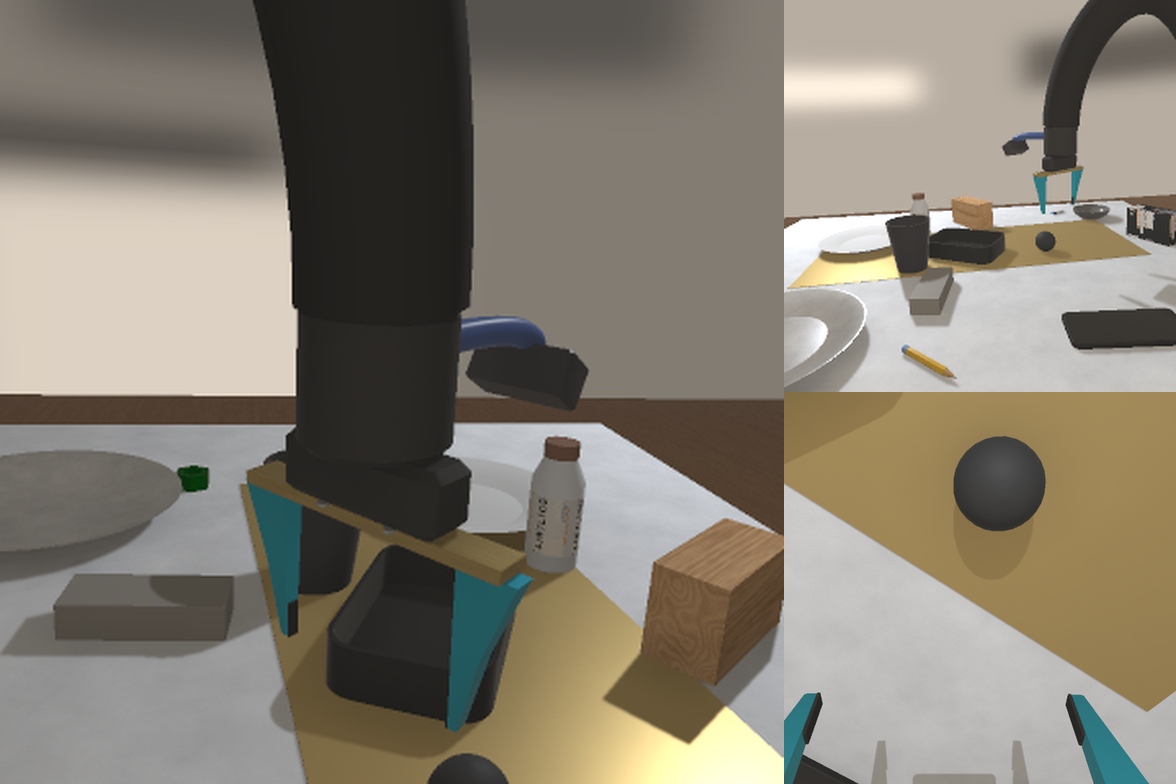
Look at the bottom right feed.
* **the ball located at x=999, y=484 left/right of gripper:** right
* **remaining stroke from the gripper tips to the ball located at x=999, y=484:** 6.4cm
